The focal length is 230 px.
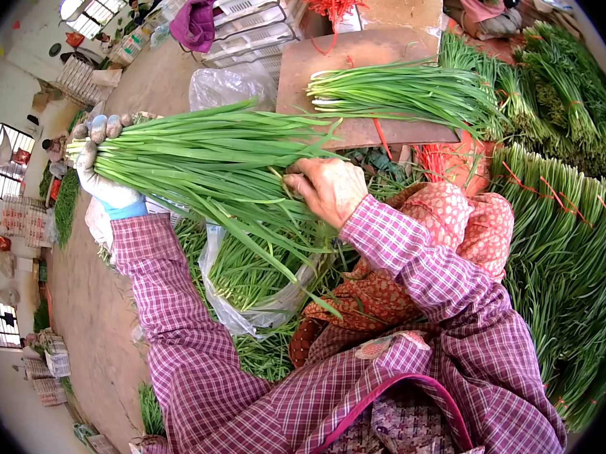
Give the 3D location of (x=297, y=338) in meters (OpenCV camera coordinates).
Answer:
(-0.010, 0.259, 0.494)

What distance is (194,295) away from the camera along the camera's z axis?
0.31 metres

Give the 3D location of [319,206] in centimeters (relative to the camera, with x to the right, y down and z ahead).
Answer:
(2.0, -2.4, 27.8)

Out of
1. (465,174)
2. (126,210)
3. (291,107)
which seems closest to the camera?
(126,210)

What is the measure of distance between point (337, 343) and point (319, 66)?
0.65 m

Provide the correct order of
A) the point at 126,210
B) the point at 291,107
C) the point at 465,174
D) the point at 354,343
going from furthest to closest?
the point at 465,174 → the point at 291,107 → the point at 354,343 → the point at 126,210

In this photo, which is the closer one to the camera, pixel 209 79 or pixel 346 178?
pixel 346 178

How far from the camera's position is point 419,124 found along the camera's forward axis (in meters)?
0.41

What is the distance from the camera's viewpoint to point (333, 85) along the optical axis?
1.388 ft

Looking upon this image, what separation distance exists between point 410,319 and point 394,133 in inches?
14.25

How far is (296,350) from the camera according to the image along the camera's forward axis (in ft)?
1.56

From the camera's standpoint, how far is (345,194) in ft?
0.86

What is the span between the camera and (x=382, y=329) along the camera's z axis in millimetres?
371

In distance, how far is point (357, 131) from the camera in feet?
1.46

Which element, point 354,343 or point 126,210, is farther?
point 354,343

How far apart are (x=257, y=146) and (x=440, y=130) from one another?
0.38m

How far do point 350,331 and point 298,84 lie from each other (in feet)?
1.90

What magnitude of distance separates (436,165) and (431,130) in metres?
0.35

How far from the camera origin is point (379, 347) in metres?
0.27

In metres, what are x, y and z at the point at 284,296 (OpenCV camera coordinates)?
(-0.049, 0.189, 0.607)

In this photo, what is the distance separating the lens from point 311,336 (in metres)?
0.49

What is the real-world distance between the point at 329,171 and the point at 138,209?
0.825 feet
